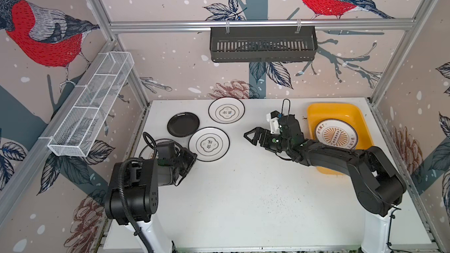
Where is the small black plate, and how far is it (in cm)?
(183, 124), 112.7 cm
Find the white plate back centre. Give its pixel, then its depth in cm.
(223, 110), 118.4 cm
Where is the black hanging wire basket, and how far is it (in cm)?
(285, 46), 106.6 cm
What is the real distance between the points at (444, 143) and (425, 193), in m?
0.229
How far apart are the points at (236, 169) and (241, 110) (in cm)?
31.9
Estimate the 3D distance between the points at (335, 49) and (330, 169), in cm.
62.9
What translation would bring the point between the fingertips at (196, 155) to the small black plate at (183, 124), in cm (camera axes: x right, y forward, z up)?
-8.5, 11.3, 13.0
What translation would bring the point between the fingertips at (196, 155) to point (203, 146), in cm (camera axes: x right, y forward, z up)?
2.7, 3.0, 3.3
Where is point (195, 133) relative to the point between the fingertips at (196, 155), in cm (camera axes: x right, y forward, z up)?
-1.5, 5.5, 8.8
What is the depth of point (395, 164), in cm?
100.0
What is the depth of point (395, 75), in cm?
110.7
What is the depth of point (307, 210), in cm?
87.3
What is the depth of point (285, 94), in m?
1.248
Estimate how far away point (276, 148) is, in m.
0.838
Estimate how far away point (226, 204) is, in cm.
88.8
